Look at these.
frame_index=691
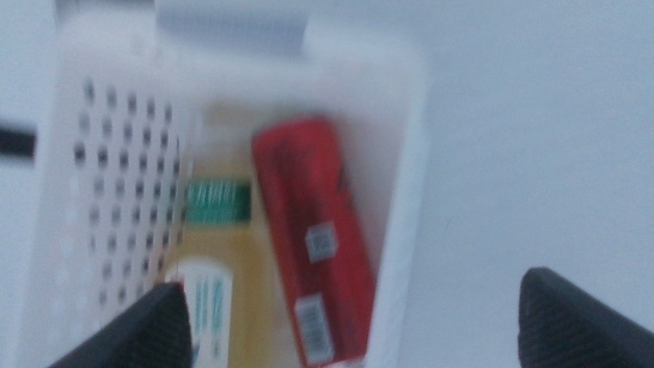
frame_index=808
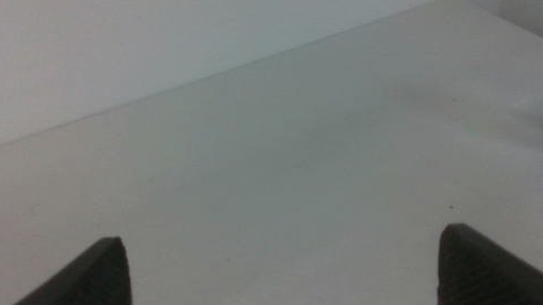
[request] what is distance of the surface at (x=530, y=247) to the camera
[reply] Approx. 46.4 cm
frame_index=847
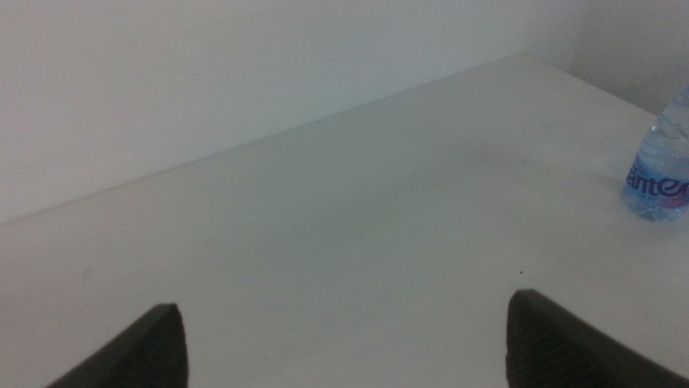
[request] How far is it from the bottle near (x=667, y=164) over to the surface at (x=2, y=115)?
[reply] Approx. 63.5 cm
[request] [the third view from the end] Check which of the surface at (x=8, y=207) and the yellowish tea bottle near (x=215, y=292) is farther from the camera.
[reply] The surface at (x=8, y=207)
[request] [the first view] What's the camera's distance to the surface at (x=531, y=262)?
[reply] Approx. 32.7 cm
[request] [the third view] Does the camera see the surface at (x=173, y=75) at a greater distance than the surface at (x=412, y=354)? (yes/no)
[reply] Yes
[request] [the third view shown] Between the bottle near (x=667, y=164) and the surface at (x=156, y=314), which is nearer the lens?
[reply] The surface at (x=156, y=314)
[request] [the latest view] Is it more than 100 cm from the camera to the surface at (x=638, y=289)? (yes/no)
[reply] No
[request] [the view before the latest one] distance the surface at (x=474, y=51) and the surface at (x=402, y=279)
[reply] Approx. 44.0 cm
